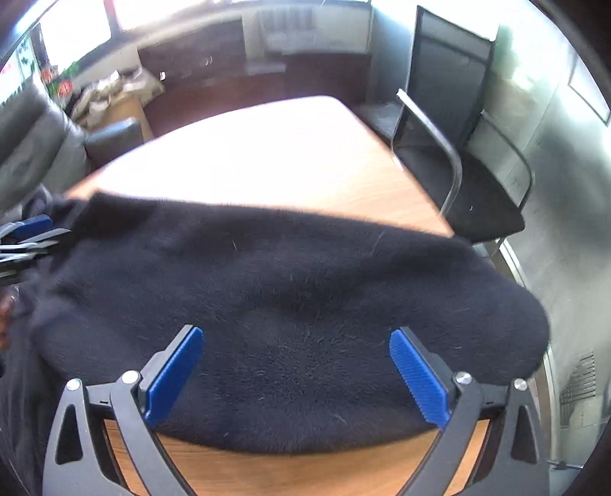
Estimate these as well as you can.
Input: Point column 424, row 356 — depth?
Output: 3.2 in
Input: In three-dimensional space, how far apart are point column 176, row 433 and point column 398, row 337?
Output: 5.8 in
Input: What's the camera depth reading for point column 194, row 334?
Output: 4.2 in
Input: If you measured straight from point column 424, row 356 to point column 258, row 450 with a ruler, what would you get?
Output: 4.2 in
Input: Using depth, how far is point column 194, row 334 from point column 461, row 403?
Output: 4.6 in
